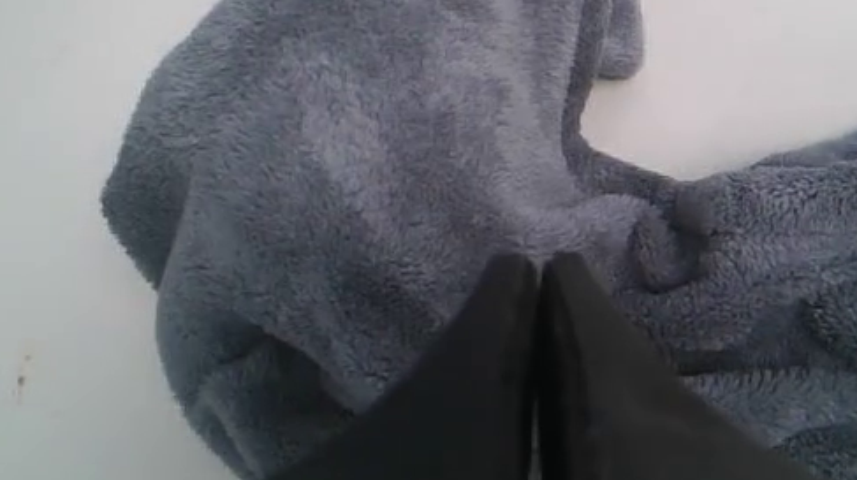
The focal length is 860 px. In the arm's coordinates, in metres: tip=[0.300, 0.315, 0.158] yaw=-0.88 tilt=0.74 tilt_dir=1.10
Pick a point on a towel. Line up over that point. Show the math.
Towel: pixel (358, 132)
Spot straight below the gripper: (708, 386)
Gap right in the picture ≈ -0.076 m
Gap up in the picture ≈ 0.063 m
Picture right, in the arm's axes = (cos(yaw), sin(yaw)) = (cos(-0.88), sin(-0.88)) = (0.637, -0.771)
Picture up, in the arm's axes = (-sin(yaw), cos(yaw)) = (0.771, 0.637)
Move = gap right × picture right + gap up × picture up = -0.076 × (0.637, -0.771) + 0.063 × (0.771, 0.637) = (0.000, 0.099) m
Goal = tip + move = (0.300, 0.315) + (0.000, 0.099) = (0.300, 0.414) m
Length of the move = √(0.000² + 0.099²) = 0.099 m
Lined up before moving (within 0.02 m)? 0.099 ≥ 0.02, so no
